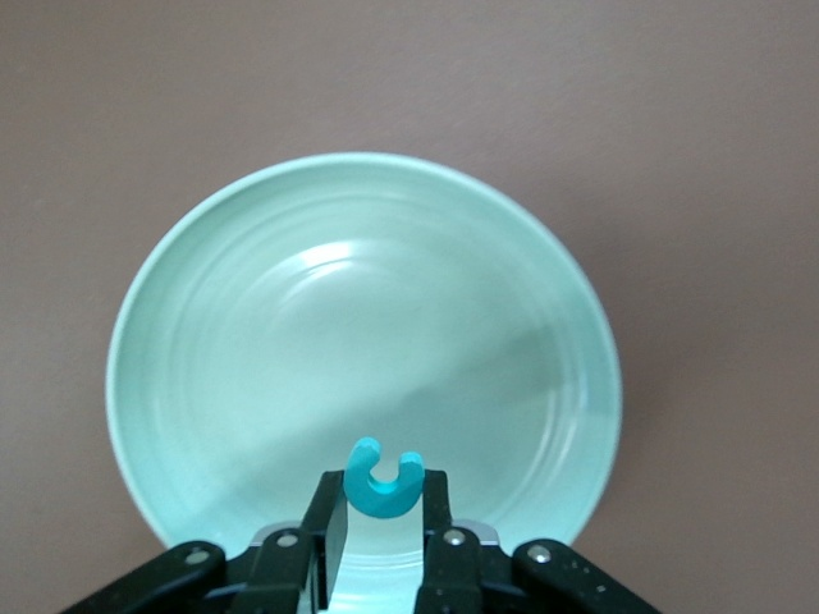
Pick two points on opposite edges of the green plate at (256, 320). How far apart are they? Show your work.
Actual size ≈ 19.0 cm
Edge pixels: (107, 358), (614, 348)
Size in the image = √((614 - 107)² + (358 - 348)²) = 507 px
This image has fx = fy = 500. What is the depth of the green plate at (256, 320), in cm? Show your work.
Distance from the camera = focal length · actual size / size in the image = 500 · 19.0 / 507 = 18.7 cm
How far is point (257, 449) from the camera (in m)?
0.212
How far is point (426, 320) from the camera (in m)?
0.201
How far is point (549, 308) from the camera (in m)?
0.191
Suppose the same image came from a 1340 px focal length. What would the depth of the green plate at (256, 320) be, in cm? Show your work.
Distance from the camera = focal length · actual size / size in the image = 1340 · 19.0 / 507 = 50.2 cm
